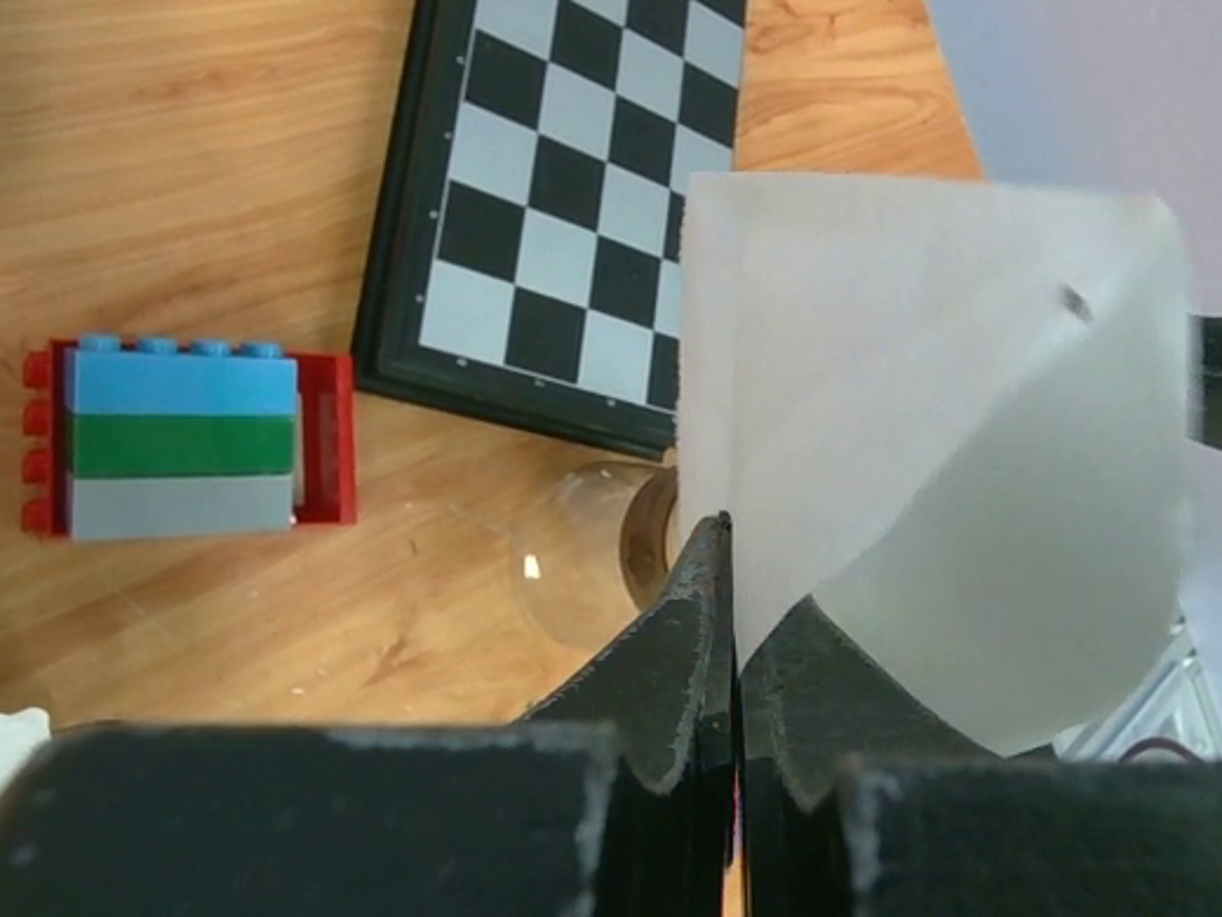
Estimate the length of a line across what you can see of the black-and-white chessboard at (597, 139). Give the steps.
Physical span ≈ 16.2 cm
Edge pixels: (400, 101), (732, 166)
Span in the image = √((732 − 400)² + (166 − 101)²) = 338 px
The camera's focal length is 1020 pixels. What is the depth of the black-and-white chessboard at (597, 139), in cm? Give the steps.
Distance from the camera = focal length × physical span ÷ span in the image = 1020 × 16.2 ÷ 338 = 48.9 cm
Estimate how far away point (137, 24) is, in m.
0.381
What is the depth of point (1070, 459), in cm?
12.7
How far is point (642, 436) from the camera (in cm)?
45.9
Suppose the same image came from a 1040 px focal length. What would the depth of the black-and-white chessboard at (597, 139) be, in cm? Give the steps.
Distance from the camera = focal length × physical span ÷ span in the image = 1040 × 16.2 ÷ 338 = 49.8 cm
